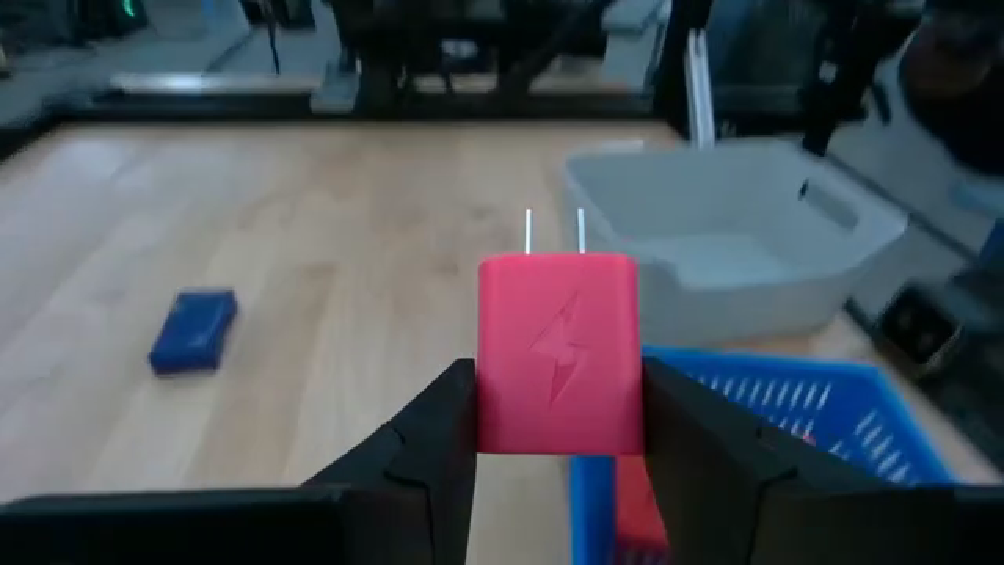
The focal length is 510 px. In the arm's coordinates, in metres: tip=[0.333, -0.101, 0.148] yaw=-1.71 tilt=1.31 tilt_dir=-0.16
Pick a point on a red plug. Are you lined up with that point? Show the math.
Red plug: at (559, 344)
Spot straight below the gripper: (553, 376)
Offset right in the image ~ 0.000 m
Offset up in the image ~ -0.006 m (measured parallel to the ground, though from here the point appears above the landing spot)
Image right, in the arm's axes = (cos(yaw), sin(yaw)) = (cos(-1.71), sin(-1.71)) = (-0.139, -0.990)
Image up, in the arm's axes = (-sin(yaw), cos(yaw)) = (0.990, -0.139)
Move = offset right * image right + offset up * image up = 0.000 * (-0.139, -0.990) + (-0.006) * (0.990, -0.139) = (-0.006, 0.001) m
New position = tip + move = (0.333, -0.101) + (-0.006, 0.001) = (0.327, -0.100) m
Distance to move = sqrt((-0.006)**2 + 0.001**2) = 0.006 m
Lined up (within 0.02 m)? 0.006 < 0.02, so yes
